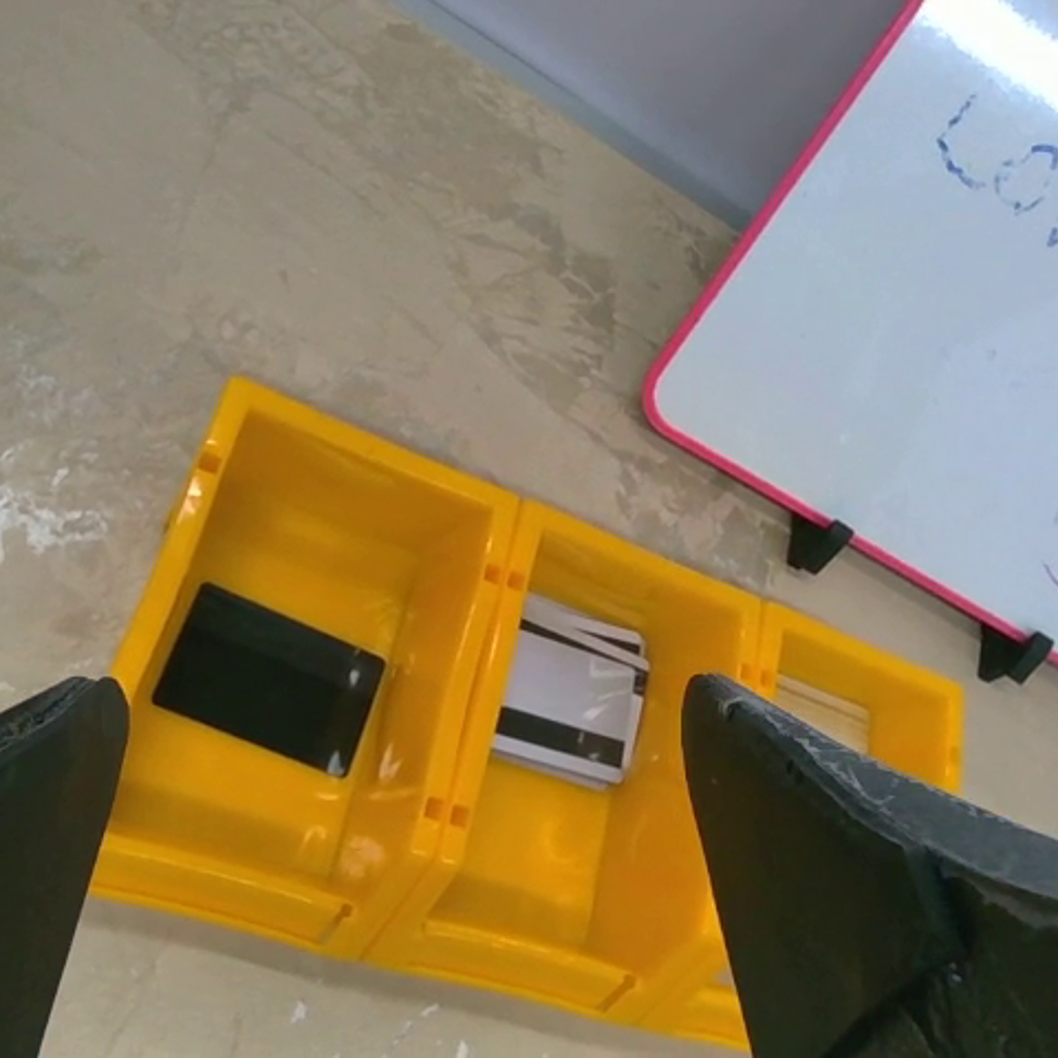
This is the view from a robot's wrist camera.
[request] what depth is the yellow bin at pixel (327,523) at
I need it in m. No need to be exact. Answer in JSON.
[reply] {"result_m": 0.41}
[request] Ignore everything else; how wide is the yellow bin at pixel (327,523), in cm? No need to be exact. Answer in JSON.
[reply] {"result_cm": 12}
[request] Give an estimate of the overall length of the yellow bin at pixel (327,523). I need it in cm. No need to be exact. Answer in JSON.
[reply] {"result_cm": 18}
